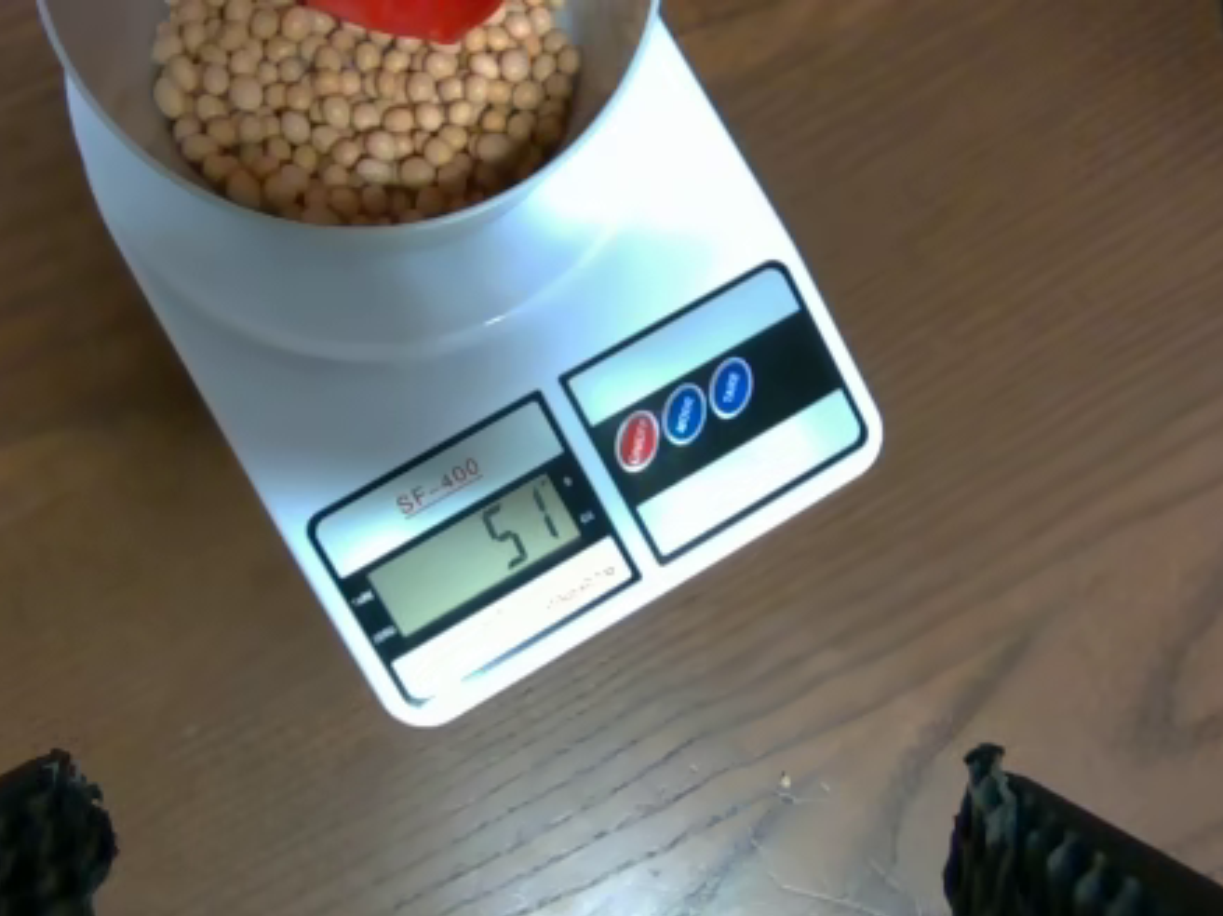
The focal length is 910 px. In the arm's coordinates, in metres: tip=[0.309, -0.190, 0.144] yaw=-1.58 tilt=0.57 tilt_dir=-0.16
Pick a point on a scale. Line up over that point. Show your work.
Scale: at (531, 386)
Spot straight below the gripper: (480, 696)
Error right in the image ≈ 0.011 m
Error up in the image ≈ 0.078 m
Image right, in the arm's axes = (cos(yaw), sin(yaw)) = (cos(-1.58), sin(-1.58)) = (-0.009, -1.000)
Image up, in the arm's axes = (-sin(yaw), cos(yaw)) = (1.000, -0.009)
Move = error right × image right + error up × image up = 0.011 × (-0.009, -1.000) + 0.078 × (1.000, -0.009) = (0.078, -0.012) m
New position = tip + move = (0.309, -0.190) + (0.078, -0.012) = (0.387, -0.202) m
Distance to move = √(0.078² + (-0.012)²) = 0.079 m
Lined up to begin with (within 0.02 m)? 0.079 ≥ 0.02, so no
